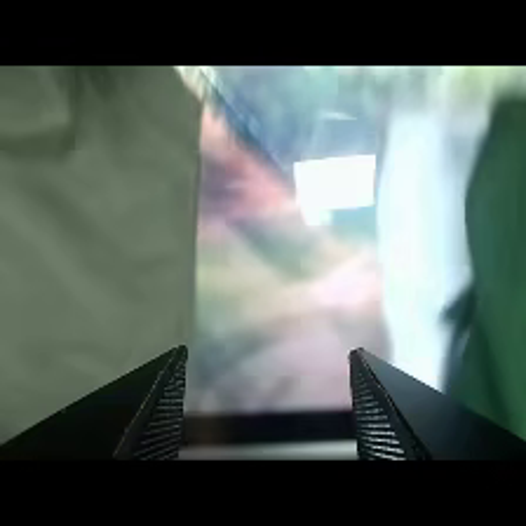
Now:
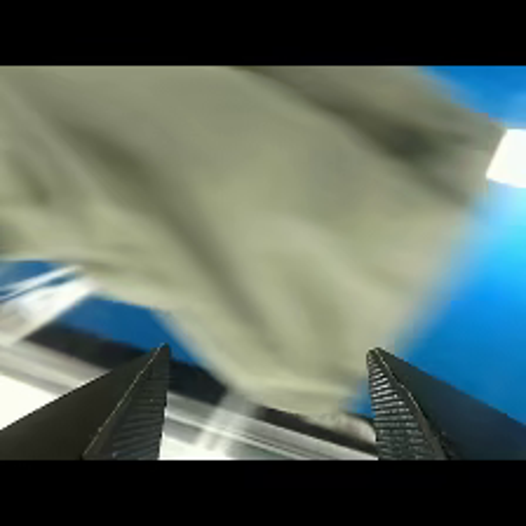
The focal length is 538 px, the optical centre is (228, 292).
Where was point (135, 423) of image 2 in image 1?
on the gripper
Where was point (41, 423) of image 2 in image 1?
on the gripper
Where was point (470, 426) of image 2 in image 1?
on the gripper
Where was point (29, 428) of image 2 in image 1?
on the gripper
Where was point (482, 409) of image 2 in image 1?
on the gripper
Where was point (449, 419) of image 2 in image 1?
on the gripper
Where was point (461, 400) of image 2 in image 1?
on the gripper
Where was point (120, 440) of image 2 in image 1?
on the gripper
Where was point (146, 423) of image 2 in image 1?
on the gripper
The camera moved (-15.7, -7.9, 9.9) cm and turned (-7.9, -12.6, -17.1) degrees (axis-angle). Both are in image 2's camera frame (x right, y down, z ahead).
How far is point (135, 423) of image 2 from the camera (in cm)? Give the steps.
Match in image 1: it moves with the camera, so can't triangulate
Depth by eye ≈ 15.3 cm
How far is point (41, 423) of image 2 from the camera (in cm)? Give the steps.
Match in image 1: it moves with the camera, so can't triangulate
Depth by eye ≈ 11.7 cm
